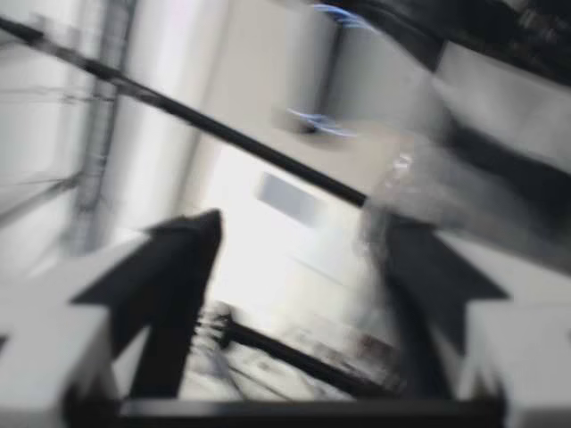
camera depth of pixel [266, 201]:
2.5 metres
